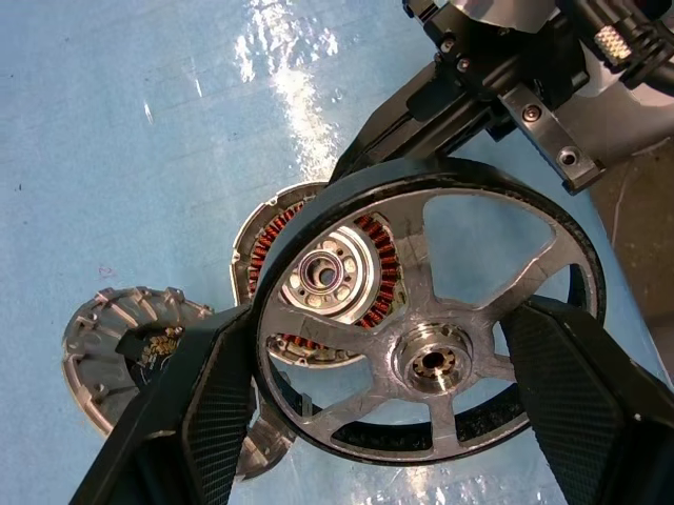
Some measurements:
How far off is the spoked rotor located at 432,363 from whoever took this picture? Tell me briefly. 9.7 centimetres or so.
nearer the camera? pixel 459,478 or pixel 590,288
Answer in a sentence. Pixel 590,288 is nearer the lens.
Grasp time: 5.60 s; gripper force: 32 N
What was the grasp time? The grasp time was 5.60 s.
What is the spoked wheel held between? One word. Fingers
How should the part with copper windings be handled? By its outer rim, avoiding the windings.
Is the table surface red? No, the table surface is blue.
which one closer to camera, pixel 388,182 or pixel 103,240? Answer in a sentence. Pixel 388,182 is closest.
